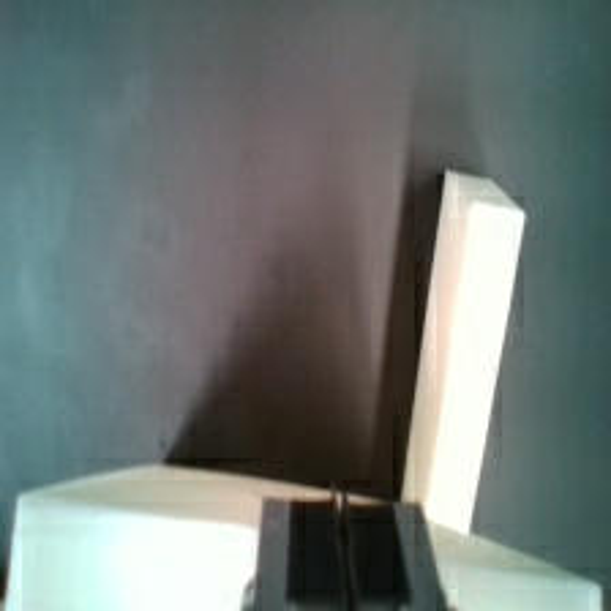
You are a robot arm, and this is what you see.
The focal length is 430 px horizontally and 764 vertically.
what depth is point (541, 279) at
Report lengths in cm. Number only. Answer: 20.1
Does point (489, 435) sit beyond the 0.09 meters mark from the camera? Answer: yes
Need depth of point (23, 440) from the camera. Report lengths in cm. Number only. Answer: 20.5
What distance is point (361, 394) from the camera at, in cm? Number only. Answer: 20.9
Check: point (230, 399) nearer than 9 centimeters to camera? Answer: no
